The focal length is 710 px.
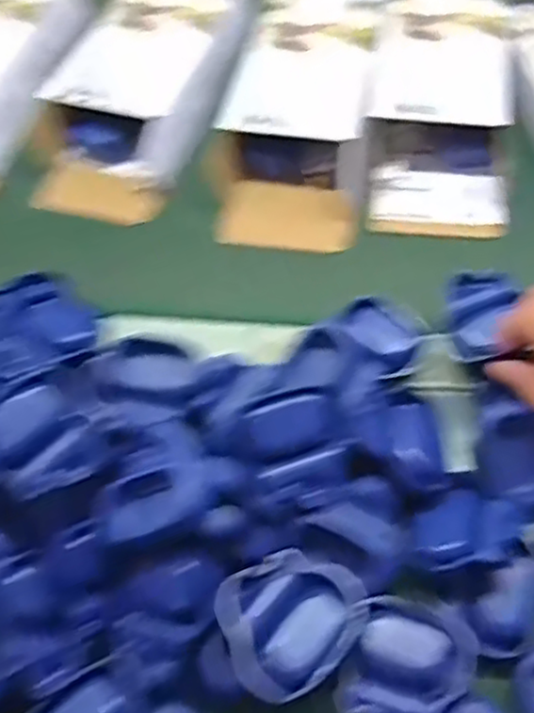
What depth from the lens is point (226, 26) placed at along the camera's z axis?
567 millimetres

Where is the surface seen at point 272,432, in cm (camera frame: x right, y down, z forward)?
(0.4, 4.1, 39.2)

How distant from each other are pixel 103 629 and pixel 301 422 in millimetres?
143

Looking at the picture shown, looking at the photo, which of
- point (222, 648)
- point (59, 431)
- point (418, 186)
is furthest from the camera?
point (418, 186)

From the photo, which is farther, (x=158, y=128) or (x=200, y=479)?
(x=158, y=128)

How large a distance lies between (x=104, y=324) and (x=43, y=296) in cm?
4.9

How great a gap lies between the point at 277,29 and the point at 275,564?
419mm

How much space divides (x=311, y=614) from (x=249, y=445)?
9.1 centimetres

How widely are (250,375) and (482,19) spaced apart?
365mm

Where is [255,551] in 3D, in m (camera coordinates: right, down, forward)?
(-0.005, 0.100, 0.382)

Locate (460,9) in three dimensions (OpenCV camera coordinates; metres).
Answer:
(0.161, -0.289, 0.558)

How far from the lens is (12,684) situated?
0.379 m

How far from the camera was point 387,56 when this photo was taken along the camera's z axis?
1.759 feet

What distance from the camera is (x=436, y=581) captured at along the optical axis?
38.3 cm

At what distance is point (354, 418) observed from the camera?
395 millimetres

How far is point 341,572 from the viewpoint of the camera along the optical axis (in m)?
0.377

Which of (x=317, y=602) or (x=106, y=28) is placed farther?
(x=106, y=28)

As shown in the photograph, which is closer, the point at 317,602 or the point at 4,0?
the point at 317,602

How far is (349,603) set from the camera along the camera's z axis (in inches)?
14.49

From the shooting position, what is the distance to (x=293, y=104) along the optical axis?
0.518m

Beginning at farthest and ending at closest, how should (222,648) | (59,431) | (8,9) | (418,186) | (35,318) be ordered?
(8,9) → (418,186) → (35,318) → (59,431) → (222,648)

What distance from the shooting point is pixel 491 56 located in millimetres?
527

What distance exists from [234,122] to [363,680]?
374mm
